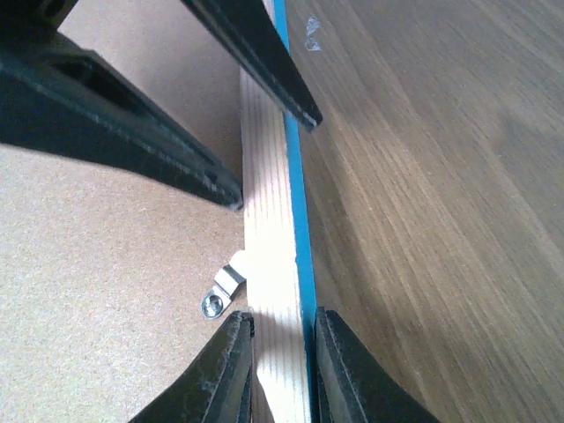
- Report the depth value at the clip at (221, 295). (in inches) A rough figure will do.
- The estimated depth of the clip at (221, 295) from the camera is 4 inches.
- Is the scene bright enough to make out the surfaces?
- Yes, the light is soft and a little dim, but the speckles and wood grain can still be seen.
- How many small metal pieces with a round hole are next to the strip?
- There is one small metal piece with a round hole.
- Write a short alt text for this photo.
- Black gripper fingers reach around a long white strip with a blue edge, above a speckled surface and a wood-grain one.
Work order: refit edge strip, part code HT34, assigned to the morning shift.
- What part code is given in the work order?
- HT34
- what is distance of the spot at (403, 251) to the camera
(in inches) A rough figure will do.
- Relative to the camera, the spot at (403, 251) sits at a depth of 4 inches.
